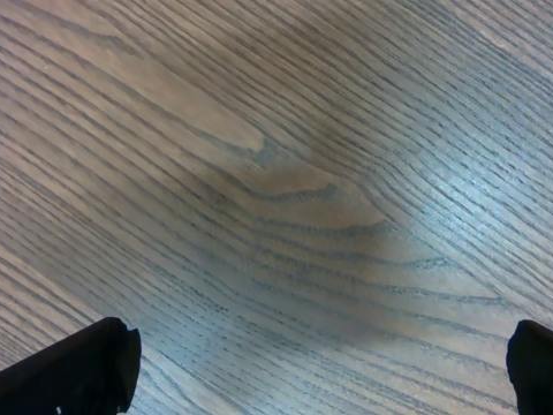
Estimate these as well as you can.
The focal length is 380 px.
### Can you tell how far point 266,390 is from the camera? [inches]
7.5 in

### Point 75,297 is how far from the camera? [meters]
0.201 m

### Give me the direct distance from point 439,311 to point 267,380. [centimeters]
9.2 cm

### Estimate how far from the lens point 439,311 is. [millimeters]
173 mm

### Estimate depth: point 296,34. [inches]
6.6 in

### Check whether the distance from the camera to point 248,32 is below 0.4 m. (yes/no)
Yes

